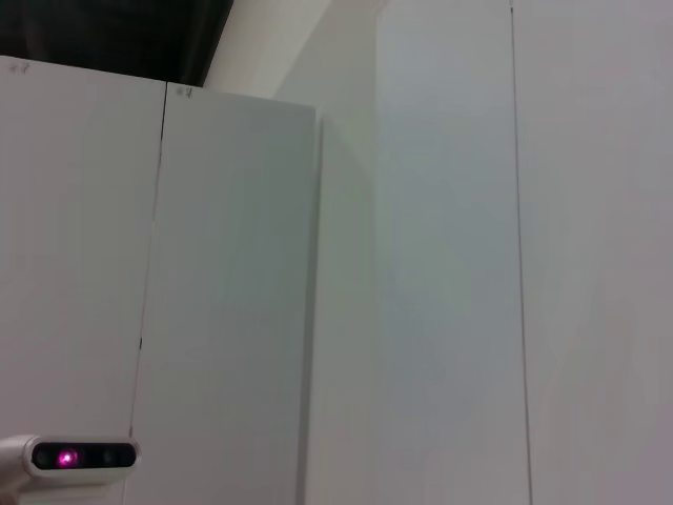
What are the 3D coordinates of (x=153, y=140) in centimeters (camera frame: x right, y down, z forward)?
(-44.4, -26.8, 149.2)

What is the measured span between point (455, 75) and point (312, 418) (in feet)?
2.746

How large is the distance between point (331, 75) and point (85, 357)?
838 mm

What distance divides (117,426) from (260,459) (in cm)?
31.5

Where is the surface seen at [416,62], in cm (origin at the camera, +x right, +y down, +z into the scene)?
(12.2, -32.0, 105.9)

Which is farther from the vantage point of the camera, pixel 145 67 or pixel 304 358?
pixel 145 67

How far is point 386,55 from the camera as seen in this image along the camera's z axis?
3.882 feet

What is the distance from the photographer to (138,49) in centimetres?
485.5

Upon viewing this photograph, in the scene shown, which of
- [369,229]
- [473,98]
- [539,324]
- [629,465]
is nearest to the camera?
[629,465]

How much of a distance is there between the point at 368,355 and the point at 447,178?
384 mm

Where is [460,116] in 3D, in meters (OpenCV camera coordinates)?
(0.168, -0.200, 0.918)

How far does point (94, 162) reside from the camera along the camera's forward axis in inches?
56.77

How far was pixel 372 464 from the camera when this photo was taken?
3.588ft

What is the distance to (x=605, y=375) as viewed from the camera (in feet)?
2.043

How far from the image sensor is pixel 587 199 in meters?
0.667

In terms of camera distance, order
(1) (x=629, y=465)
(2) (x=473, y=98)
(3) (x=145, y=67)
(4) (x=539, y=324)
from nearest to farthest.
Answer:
(1) (x=629, y=465) → (4) (x=539, y=324) → (2) (x=473, y=98) → (3) (x=145, y=67)

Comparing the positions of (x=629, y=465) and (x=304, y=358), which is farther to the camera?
(x=304, y=358)

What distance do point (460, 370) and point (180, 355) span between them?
2.516ft

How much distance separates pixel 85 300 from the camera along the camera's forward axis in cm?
138.4

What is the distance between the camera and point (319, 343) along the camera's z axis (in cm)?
144.1

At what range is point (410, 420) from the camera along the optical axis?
978 mm

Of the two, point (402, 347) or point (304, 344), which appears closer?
point (402, 347)

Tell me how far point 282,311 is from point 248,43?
144.4 cm
